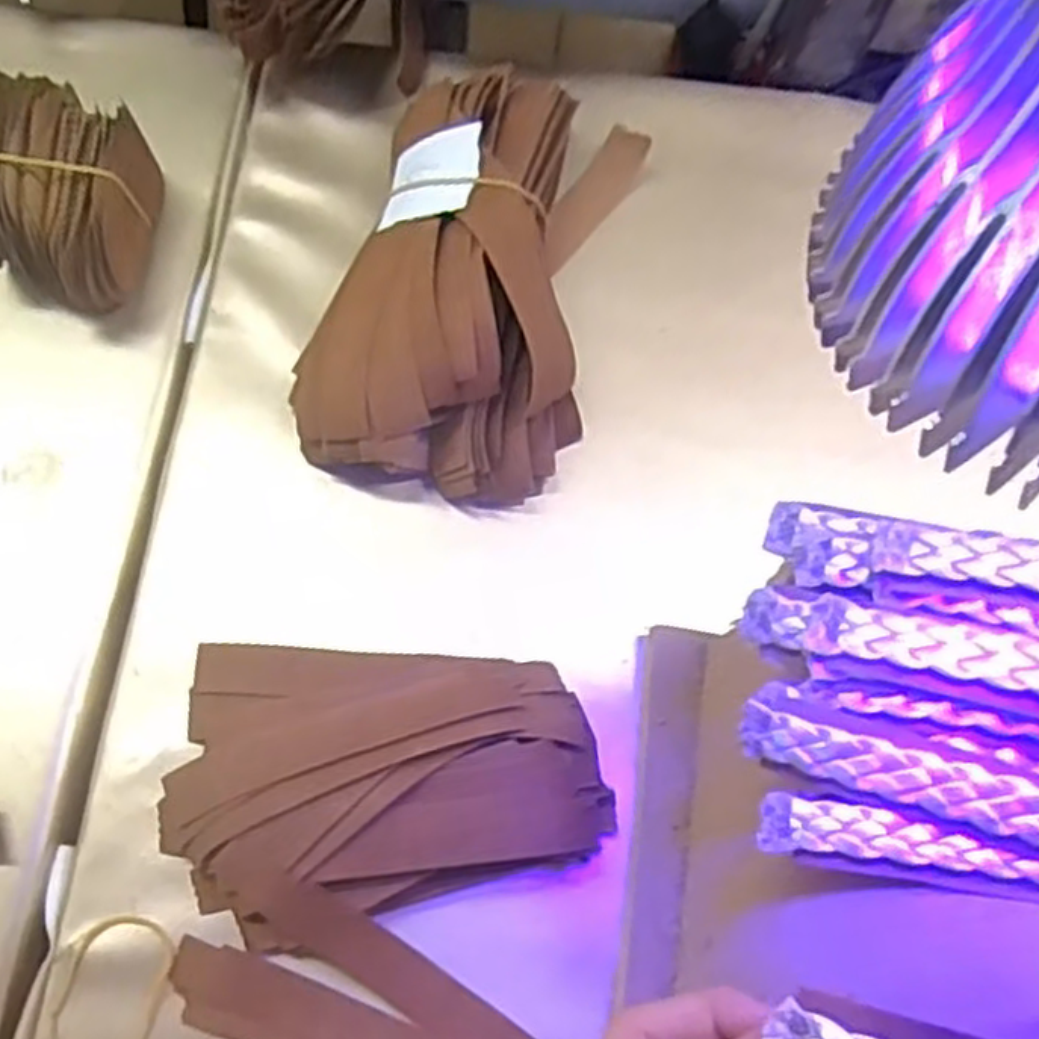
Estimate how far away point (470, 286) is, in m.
0.350
